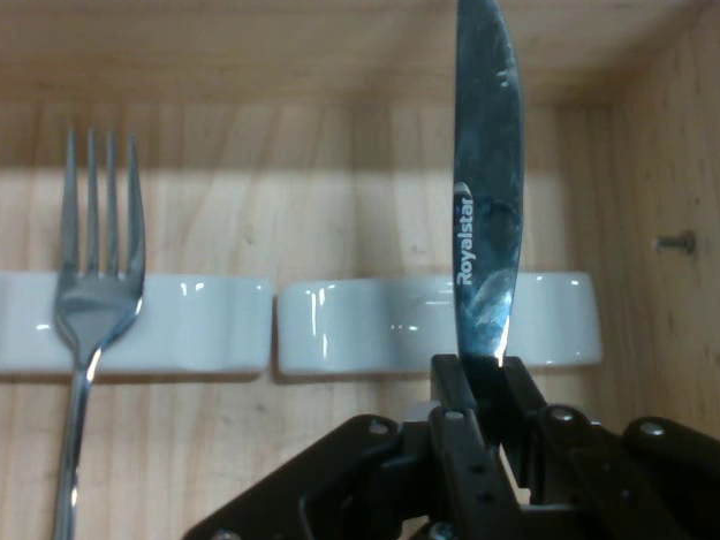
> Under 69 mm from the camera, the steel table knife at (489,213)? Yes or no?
no
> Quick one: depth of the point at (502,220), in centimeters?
17.1 cm
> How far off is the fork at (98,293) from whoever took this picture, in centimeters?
23.3 cm
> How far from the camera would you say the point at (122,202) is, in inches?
10.0 in
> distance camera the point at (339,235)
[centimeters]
26.0 cm
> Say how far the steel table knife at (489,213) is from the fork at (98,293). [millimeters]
136 mm
